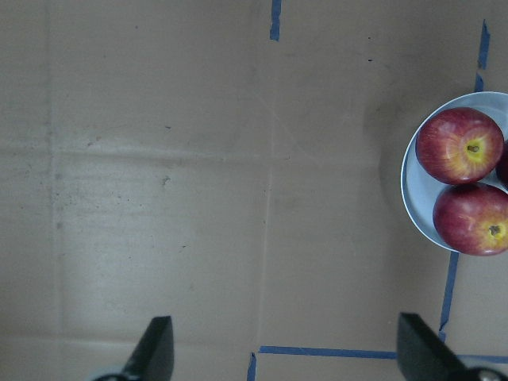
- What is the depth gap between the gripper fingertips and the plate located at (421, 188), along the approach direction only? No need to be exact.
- 11 in
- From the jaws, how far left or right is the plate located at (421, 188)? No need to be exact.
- 7 in right
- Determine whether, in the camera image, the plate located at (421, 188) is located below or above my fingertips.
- above
